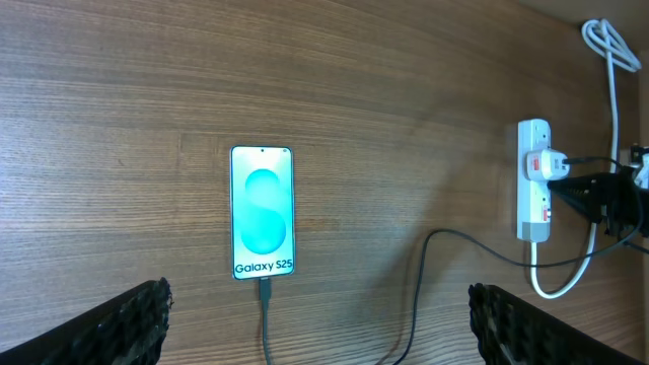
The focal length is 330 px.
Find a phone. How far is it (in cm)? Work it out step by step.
Position in the image: (262, 209)
Edge pixels: (261, 147), (263, 276)
Size in the image = sqrt((263 - 261)^2 + (276 - 147)^2) = 129 px
Physical size: about 14.3 cm
Distance = focal length * physical size / size in the image = 330 * 14.3 / 129 = 36.6 cm
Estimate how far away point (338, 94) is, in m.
0.420
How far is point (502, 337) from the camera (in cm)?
8.5
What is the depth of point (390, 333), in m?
0.440
